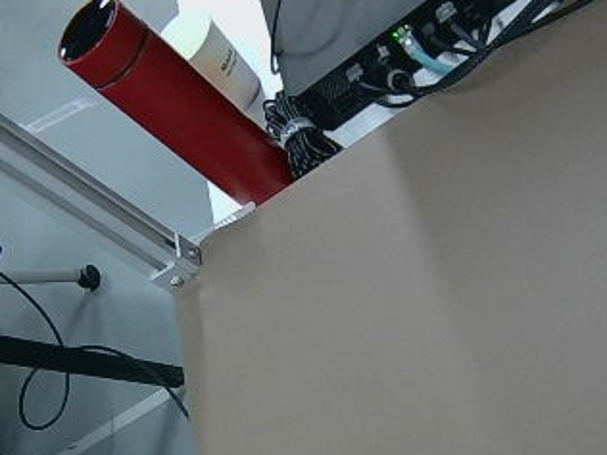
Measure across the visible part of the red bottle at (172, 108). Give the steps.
Actual size ≈ 6.2 cm
Edge pixels: (150, 133), (202, 77)
Apparent size = √((202 − 150)² + (133 − 77)²) = 76 px
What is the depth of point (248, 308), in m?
0.676
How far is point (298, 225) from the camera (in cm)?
68.2
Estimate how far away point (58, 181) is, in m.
0.616
